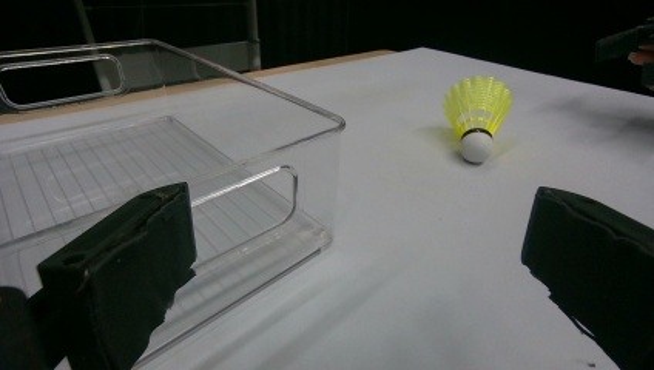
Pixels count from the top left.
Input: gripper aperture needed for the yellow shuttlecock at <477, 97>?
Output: 5 cm.
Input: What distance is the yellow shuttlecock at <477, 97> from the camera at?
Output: 31 cm.
